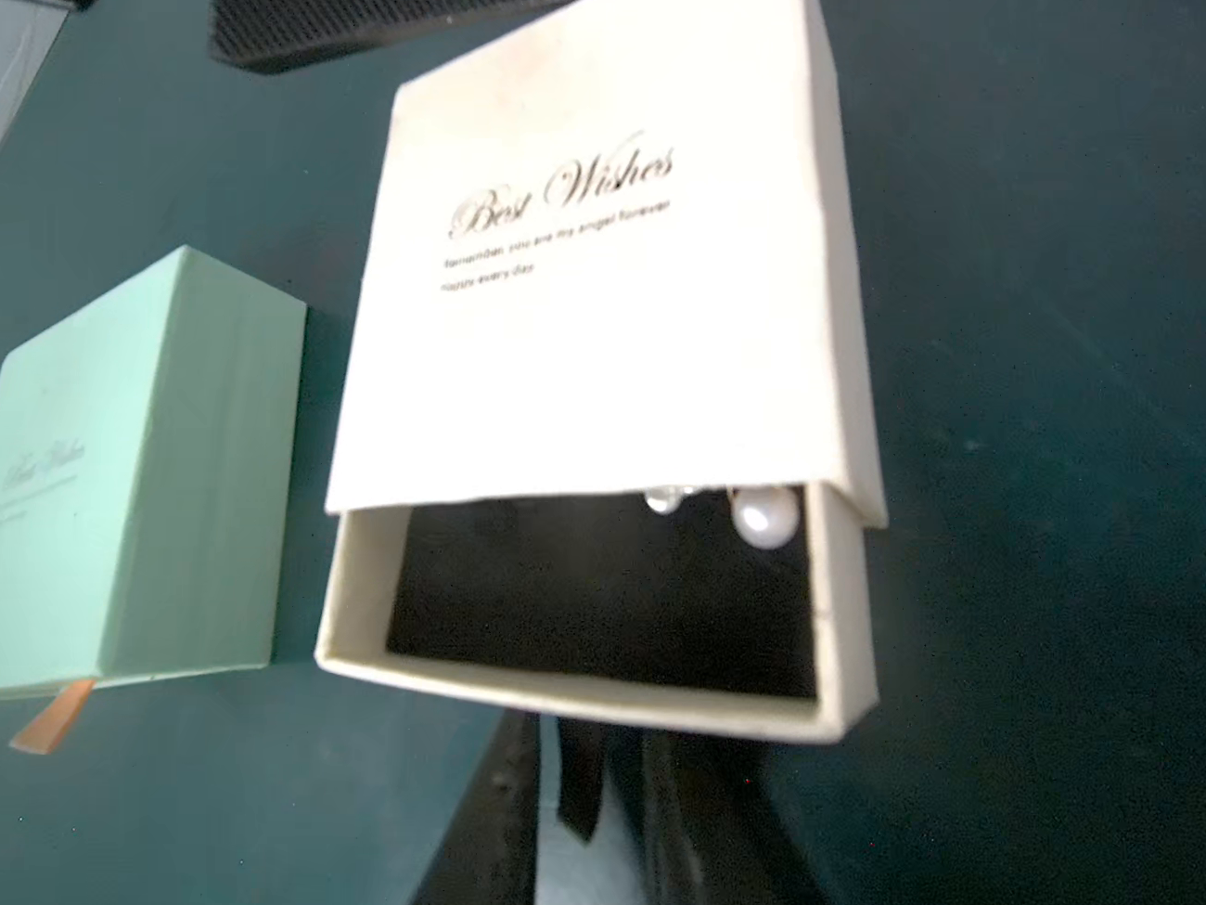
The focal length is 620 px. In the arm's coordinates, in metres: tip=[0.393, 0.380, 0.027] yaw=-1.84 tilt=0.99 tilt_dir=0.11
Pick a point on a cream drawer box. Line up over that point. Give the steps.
Cream drawer box: pixel (598, 296)
Going straight down, the gripper lands at: (603, 736)
Error right in the picture ≈ 0.018 m
Error up in the picture ≈ 0.055 m
Picture right, in the arm's axes = (cos(yaw), sin(yaw)) = (cos(-1.84), sin(-1.84)) = (-0.266, -0.964)
Picture up, in the arm's axes = (-sin(yaw), cos(yaw)) = (0.964, -0.266)
Move = error right * picture right + error up * picture up = 0.018 * (-0.266, -0.964) + 0.055 * (0.964, -0.266) = (0.048, -0.032) m
New position = tip + move = (0.393, 0.380) + (0.048, -0.032) = (0.441, 0.348) m
Distance to move = sqrt(0.048^2 + (-0.032)^2) = 0.058 m
Lined up before moving (within 0.02 m)? 0.058 >= 0.02, so no
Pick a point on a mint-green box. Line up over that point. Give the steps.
Mint-green box: pixel (125, 471)
Going straight down, the gripper lands at: (603, 736)
Error right in the picture ≈ -0.101 m
Error up in the picture ≈ 0.046 m
Picture right, in the arm's axes = (cos(yaw), sin(yaw)) = (cos(-1.84), sin(-1.84)) = (-0.266, -0.964)
Picture up, in the arm's axes = (-sin(yaw), cos(yaw)) = (0.964, -0.266)
Move = error right * picture right + error up * picture up = -0.101 * (-0.266, -0.964) + 0.046 * (0.964, -0.266) = (0.071, 0.085) m
New position = tip + move = (0.393, 0.380) + (0.071, 0.085) = (0.464, 0.465) m
Distance to move = sqrt(0.071^2 + 0.085^2) = 0.111 m
Lined up before moving (within 0.02 m)? 0.111 >= 0.02, so no
